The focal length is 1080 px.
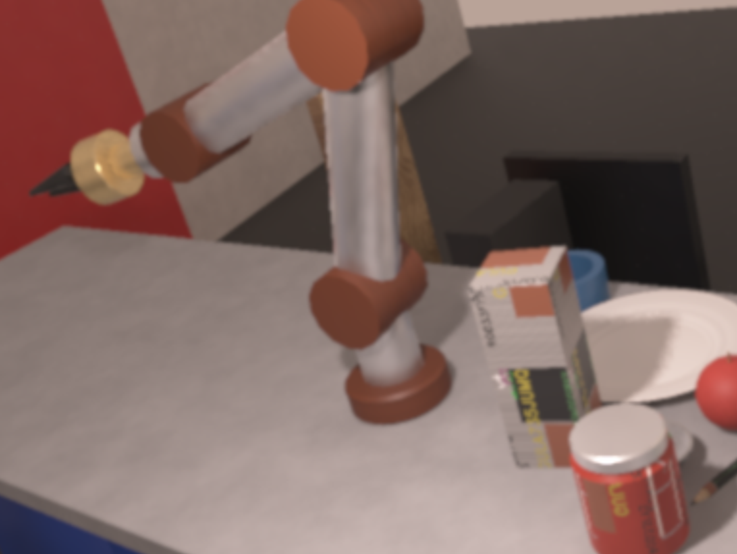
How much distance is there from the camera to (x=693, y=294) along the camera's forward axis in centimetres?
116.2

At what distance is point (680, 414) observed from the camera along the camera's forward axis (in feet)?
3.290

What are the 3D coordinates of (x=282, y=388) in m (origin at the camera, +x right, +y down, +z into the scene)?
(-0.099, 0.130, 1.275)

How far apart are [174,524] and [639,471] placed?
0.496 m

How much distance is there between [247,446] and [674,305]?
487mm

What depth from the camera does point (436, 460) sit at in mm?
1053

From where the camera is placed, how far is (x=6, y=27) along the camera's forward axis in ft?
8.937

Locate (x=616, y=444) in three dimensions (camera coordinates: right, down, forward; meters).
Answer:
(0.188, 0.128, 0.812)

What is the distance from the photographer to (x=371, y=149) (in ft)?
3.291

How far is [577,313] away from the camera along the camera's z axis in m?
0.965

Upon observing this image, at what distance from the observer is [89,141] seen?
1.292 m

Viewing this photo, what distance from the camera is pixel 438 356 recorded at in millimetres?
1164

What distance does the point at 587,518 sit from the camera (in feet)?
2.780

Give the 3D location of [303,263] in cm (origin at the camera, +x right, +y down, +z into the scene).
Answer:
(-9.4, -2.0, 160.5)

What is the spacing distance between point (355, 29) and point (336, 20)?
20mm
